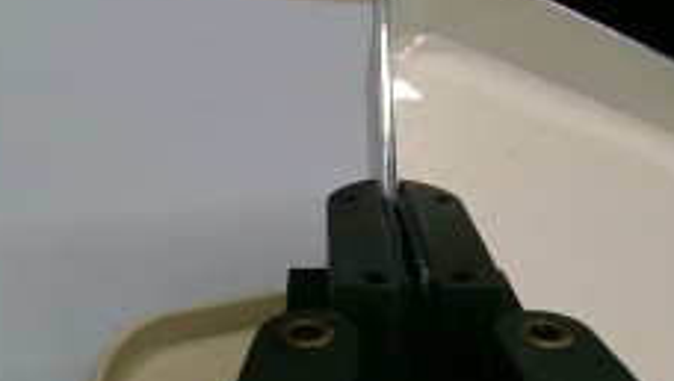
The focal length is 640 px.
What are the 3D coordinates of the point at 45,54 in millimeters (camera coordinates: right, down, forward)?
(-134, -62, 302)

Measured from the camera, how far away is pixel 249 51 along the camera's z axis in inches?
14.61

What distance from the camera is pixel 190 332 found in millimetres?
215

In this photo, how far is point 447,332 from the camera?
0.256ft

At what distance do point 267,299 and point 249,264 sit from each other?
29 mm

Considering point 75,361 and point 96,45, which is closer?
point 75,361

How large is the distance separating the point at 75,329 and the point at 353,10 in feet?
1.06

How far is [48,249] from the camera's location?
0.23 metres

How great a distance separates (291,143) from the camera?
12.75 inches

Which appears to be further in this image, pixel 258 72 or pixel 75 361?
pixel 258 72

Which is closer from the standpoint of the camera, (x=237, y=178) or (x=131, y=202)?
(x=131, y=202)

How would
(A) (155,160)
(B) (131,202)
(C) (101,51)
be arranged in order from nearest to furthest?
(B) (131,202) → (A) (155,160) → (C) (101,51)

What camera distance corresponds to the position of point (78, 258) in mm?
228

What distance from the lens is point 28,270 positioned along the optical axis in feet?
0.71

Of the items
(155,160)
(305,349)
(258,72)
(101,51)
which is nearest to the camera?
(305,349)

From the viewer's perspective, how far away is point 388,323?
0.260 feet

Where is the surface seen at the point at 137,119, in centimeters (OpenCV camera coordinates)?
(-9.0, -3.2, 29.3)

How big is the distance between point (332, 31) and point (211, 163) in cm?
17.2

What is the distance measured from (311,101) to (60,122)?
0.13 metres

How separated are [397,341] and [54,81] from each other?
0.26m

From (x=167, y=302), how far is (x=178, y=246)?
27 mm

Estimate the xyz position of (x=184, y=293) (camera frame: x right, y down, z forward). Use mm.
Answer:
(-56, 38, 234)

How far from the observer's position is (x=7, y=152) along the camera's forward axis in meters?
0.25
